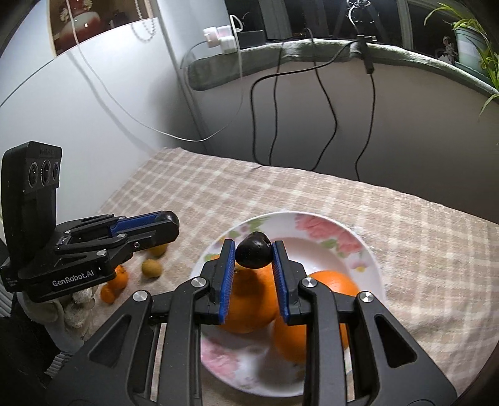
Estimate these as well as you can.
The dark fruit located at 253,254: how wide? A rough figure will do. -> Around 24 mm, I'd say.
The dark fruit located at 253,254 is how far from the camera? A rough figure will do. -> I'd estimate 108 mm.
Not the pixel distance, the real one: how far is the floral plate located at 370,265 from the dark fruit located at 253,254? A rough figure will do. -> Approximately 111 mm.
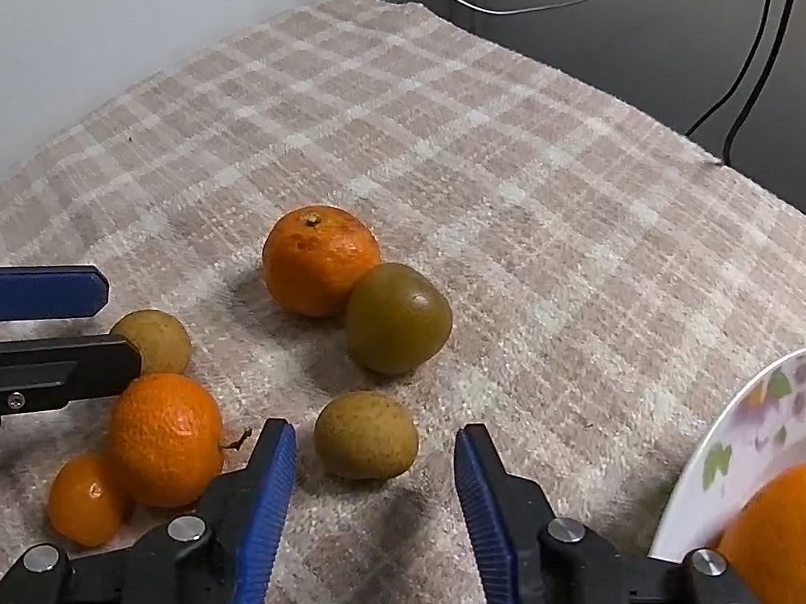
The small brown fruit located at 366,447: how wide? A rough figure will do. -> Around 28 mm, I'd say.
The small brown fruit located at 366,447 is how far from the camera? A rough figure will do. -> I'd estimate 123 mm.
Not the pixel distance, the real one: how far is the flowered plate located at 791,397 from the small brown fruit located at 366,447? A rough figure will do. -> Approximately 129 mm.
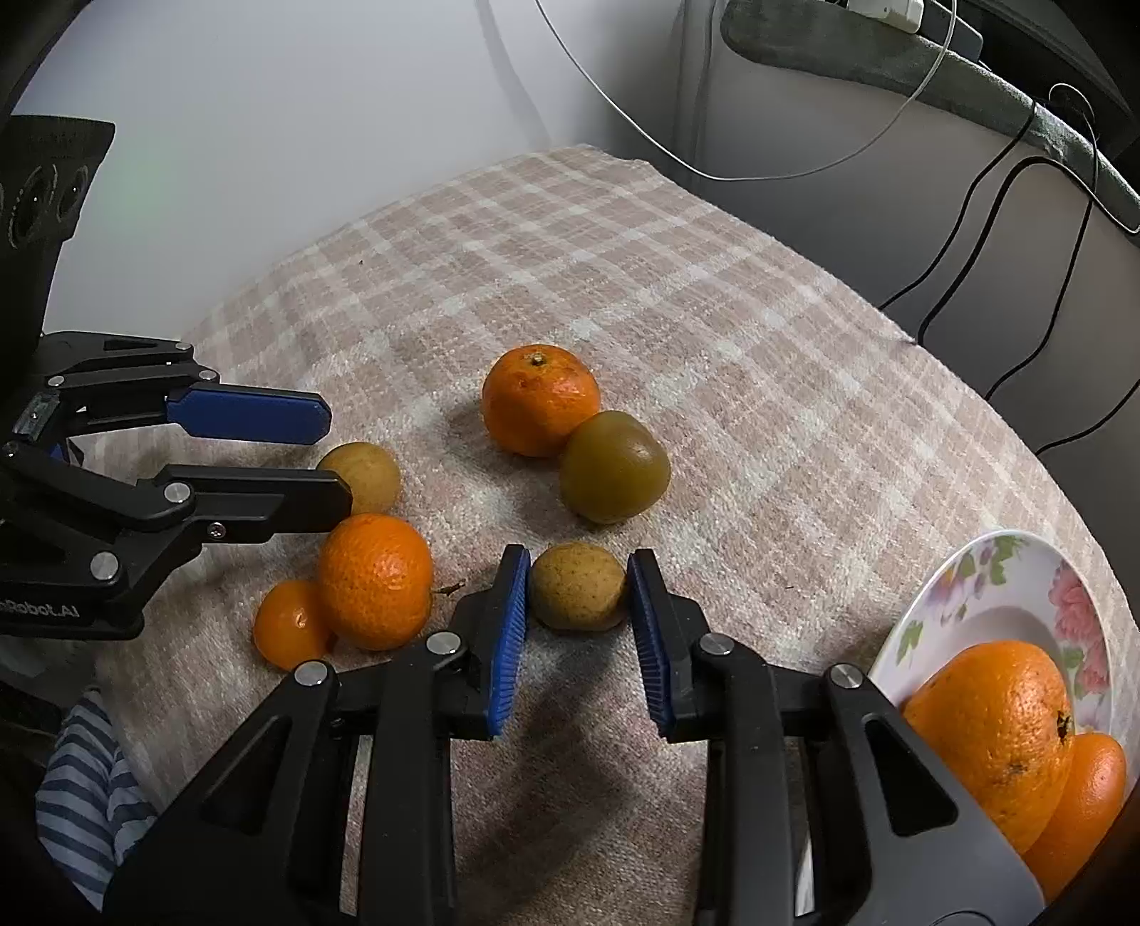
The green-brown fruit located at 613,467: how wide? A rough figure will do. -> Around 33 mm, I'd say.
The small brown fruit located at 579,588 is how far from the camera? A rough figure will do. -> I'd estimate 105 mm.
Not the pixel distance, the real one: how far is the small brown fruit located at 579,588 from the large mandarin located at 540,399? A rough figure will do. -> Approximately 57 mm.
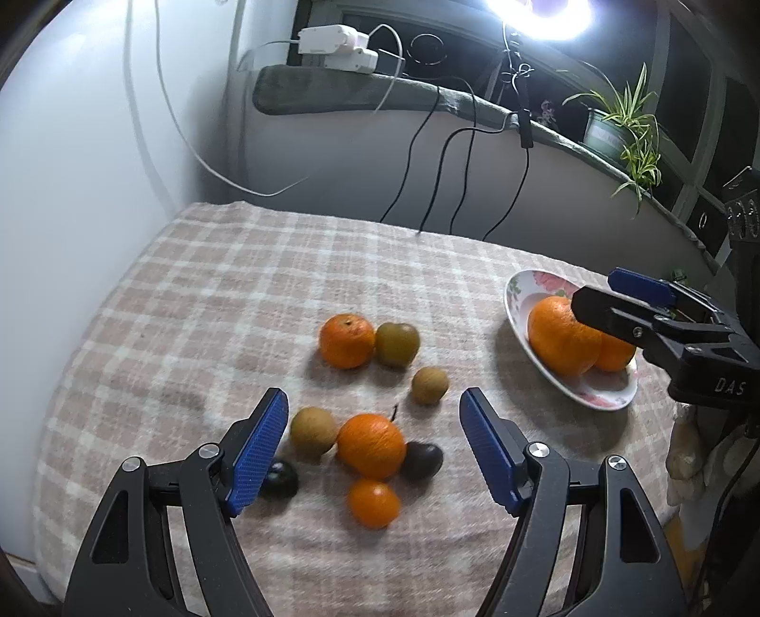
The mandarin located at 347,341 is how far from the camera? A rough figure will do. -> I'd estimate 187 mm.
Not the pixel distance, the real one: how far is the green-brown fruit located at 397,344 from the mandarin located at 347,341? A rough figure will do. -> Approximately 35 mm.
